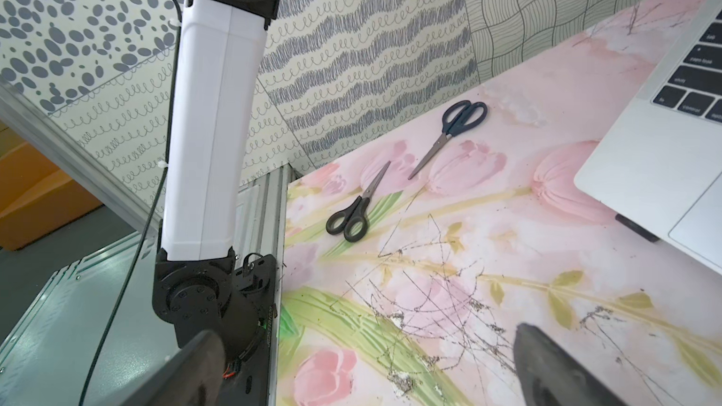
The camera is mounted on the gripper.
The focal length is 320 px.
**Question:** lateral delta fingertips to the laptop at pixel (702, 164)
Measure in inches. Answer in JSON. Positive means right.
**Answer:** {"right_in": 10.4}

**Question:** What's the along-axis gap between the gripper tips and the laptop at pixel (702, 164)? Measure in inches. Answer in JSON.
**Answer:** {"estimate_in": 6.4}

